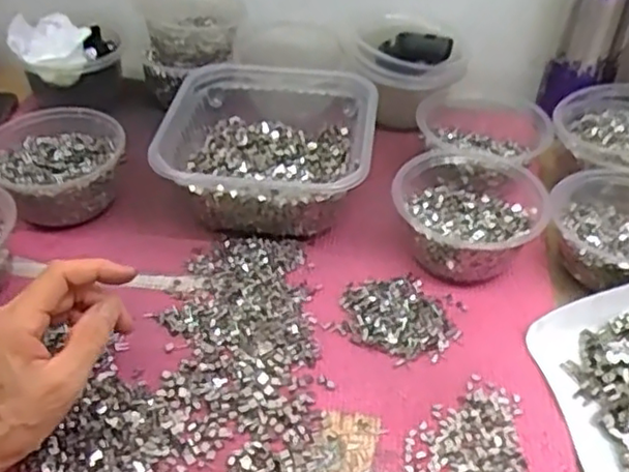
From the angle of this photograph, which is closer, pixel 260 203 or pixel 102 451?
pixel 102 451

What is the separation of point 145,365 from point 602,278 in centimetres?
33.8

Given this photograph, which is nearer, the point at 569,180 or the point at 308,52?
the point at 569,180

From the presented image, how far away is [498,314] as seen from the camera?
1.717ft

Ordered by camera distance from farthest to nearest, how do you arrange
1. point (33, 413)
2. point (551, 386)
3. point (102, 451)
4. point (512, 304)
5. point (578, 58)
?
point (578, 58) > point (512, 304) > point (551, 386) > point (102, 451) > point (33, 413)

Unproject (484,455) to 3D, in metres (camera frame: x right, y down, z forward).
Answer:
(0.105, 0.136, 0.430)

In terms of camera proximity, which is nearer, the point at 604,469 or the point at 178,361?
the point at 604,469

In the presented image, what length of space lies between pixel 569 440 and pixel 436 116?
327 mm

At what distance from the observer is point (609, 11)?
63.3 centimetres

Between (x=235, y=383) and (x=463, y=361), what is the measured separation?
0.160 m

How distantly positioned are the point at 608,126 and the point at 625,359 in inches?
9.71

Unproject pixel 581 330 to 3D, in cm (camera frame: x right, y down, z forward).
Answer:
(19.2, 6.8, 50.1)

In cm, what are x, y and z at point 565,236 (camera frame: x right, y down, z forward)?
(19.6, 0.0, 54.4)

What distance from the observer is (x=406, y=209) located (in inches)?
20.79

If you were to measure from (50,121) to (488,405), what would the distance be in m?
0.433

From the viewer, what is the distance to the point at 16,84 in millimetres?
713

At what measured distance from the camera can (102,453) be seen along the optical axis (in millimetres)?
425

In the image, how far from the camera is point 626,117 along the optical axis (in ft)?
2.069

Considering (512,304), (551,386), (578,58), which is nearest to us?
(551,386)

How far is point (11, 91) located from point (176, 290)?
34.1cm

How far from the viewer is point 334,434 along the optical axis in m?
0.443

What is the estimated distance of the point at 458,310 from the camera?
52.5 cm

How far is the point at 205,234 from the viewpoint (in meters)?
0.581
